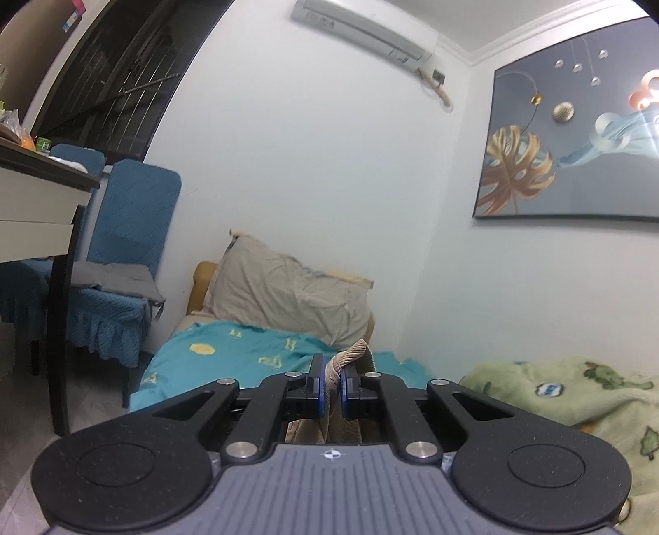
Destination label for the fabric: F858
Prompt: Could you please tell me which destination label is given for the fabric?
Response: The destination label given for the fabric is F858.

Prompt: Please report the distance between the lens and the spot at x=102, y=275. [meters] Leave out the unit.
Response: 0.90

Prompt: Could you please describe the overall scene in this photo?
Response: This is an indoor room with white walls, a bed against the far side, and an air conditioner mounted high up. Blue-covered chairs stand by a table on the left, and a framed picture hangs on the right wall. A black and grey gripper fills the bottom of the view.

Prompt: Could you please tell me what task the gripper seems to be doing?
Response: It seems to be handling a piece of beige or brown fabric, which appears to be held between its jaws.

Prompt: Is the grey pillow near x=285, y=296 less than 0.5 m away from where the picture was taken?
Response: No.

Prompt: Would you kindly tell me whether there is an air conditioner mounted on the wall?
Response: Yes, there is.

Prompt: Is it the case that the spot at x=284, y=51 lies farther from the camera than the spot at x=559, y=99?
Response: Yes.

